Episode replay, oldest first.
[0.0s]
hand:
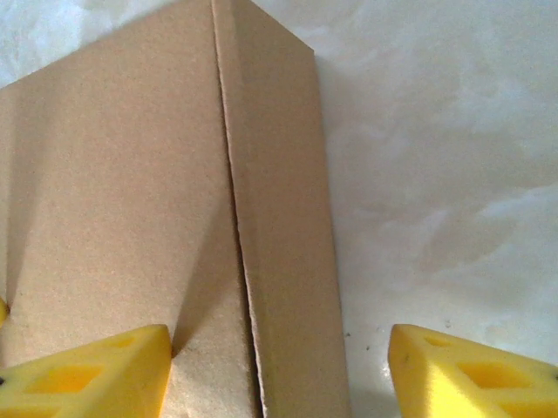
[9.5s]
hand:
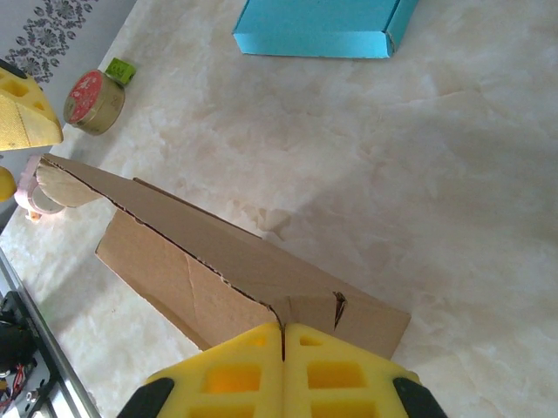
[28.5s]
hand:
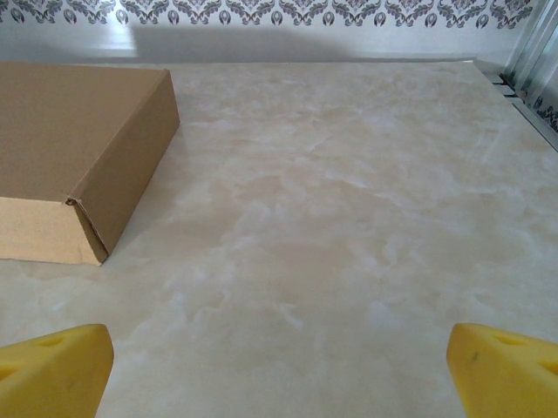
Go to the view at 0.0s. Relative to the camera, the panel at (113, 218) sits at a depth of 0.102 m.
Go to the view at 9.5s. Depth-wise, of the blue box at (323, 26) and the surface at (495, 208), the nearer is the surface at (495, 208).
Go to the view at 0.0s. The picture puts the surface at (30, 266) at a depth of 0.127 m.
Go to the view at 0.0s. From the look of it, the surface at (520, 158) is 0.096 m from the camera.
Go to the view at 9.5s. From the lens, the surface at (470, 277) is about 0.238 m away.
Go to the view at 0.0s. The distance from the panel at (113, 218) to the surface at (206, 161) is 0.040 m.
